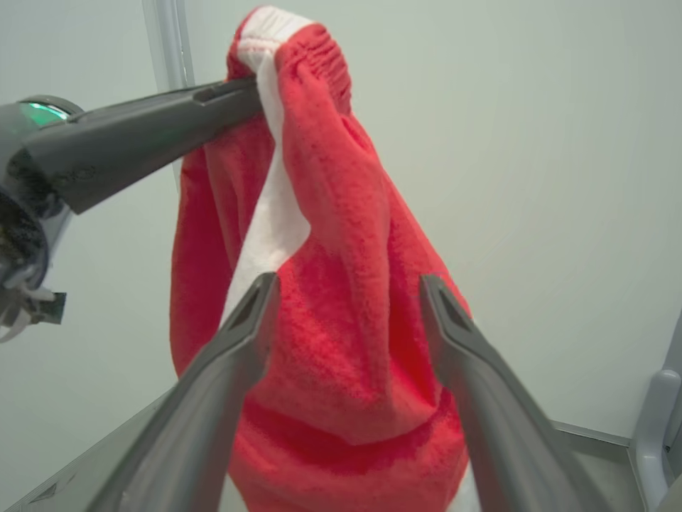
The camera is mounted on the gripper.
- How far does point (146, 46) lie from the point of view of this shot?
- about 65.0 centimeters
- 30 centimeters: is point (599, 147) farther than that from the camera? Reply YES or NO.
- YES
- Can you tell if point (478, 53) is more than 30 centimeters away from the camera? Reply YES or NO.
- YES
